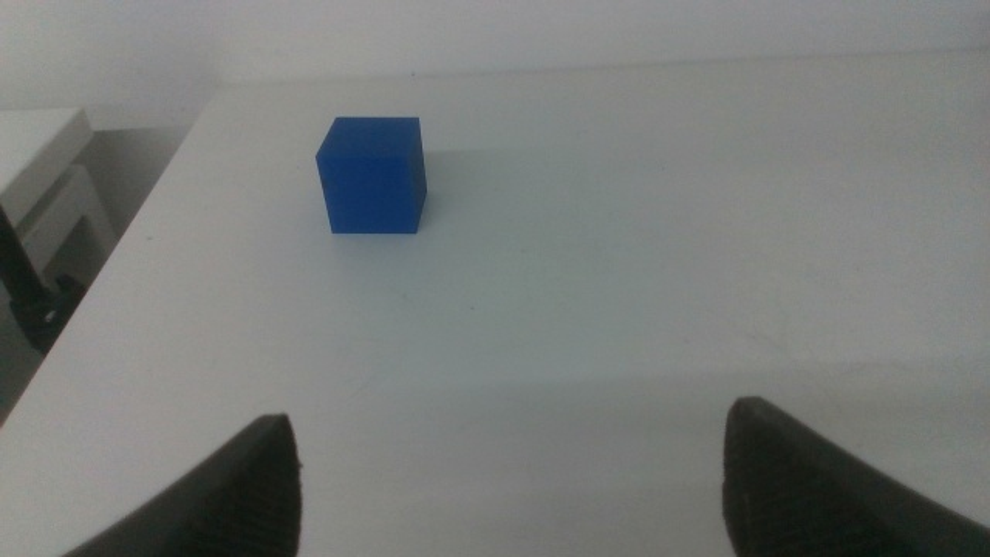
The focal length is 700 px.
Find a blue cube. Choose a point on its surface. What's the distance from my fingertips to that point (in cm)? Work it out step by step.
Where the fingertips would meet: at (517, 461), depth ≈ 11.9 cm
Blue cube: at (372, 175), depth ≈ 37.0 cm
Ahead = object depth − fingertip depth = 37.0 − 11.9 = 25.1 cm
Right of the fingertips ≈ -6.9 cm
Down from the fingertips ≈ -8.6 cm
Distance = √(ahead² + right² + down²) = √(25.1² + (-6.9)² + (-8.6)²) = 27.4 cm
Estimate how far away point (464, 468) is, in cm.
26.7
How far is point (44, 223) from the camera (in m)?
0.51
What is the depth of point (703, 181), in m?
0.44
